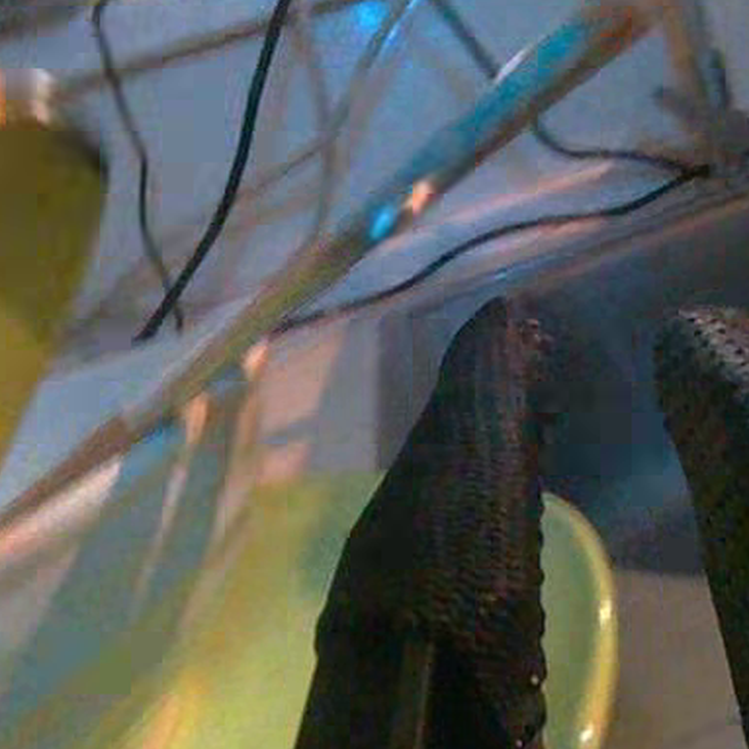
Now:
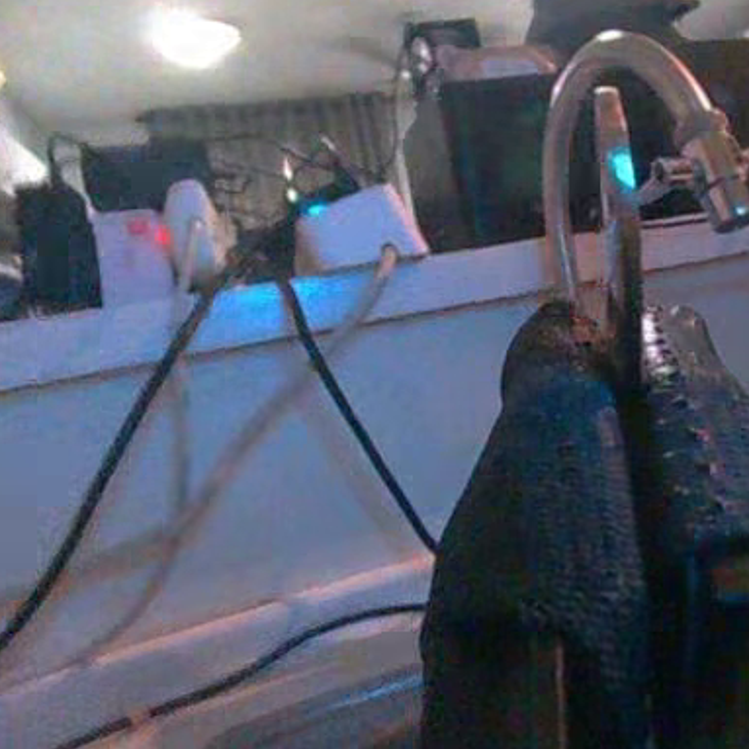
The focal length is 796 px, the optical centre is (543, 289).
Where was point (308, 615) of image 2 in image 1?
[452, 236]
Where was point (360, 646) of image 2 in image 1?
[503, 255]
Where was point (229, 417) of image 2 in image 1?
[355, 61]
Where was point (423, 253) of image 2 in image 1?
out of view
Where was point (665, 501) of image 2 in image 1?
on the gripper
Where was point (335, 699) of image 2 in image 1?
[484, 284]
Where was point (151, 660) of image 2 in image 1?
hidden
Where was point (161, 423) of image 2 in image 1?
[297, 68]
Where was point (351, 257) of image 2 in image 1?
out of view
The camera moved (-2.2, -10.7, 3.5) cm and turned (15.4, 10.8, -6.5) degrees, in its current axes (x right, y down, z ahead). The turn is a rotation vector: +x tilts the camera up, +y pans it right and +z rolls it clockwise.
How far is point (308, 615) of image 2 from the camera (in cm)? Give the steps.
Same point in image 1: (452, 236)
Lens distortion: small
Without the rotation = (452, 236) rotated by (-15.4, -10.8, 6.5) degrees = (286, 435)
Disparity in y = 435 − 615 = -180 px
Pixels from centre = 435 − 289 = 146 px
Depth = (focal length × move down − pixels from centre × move ahead) / disparity = (796 × (-10.7) − 146 × 3.5) / (-180) = (-8517.2 − 511) / (-180) = -9028.2 / (-180) = 50.2 cm
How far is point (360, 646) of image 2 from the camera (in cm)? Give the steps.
Same point in image 1: (503, 255)
Lens distortion: small
Without the rotation = (503, 255) rotated by (-15.4, -10.8, 6.5) degrees = (338, 461)
Disparity in y = 461 − 646 = -185 px
Pixels from centre = 461 − 289 = 172 px
Depth = (focal length × move down − pixels from centre × move ahead) / disparity = (796 × (-10.7) − 172 × 3.5) / (-185) = (-8517.2 − 602) / (-185) = -9119.2 / (-185) = 49.3 cm
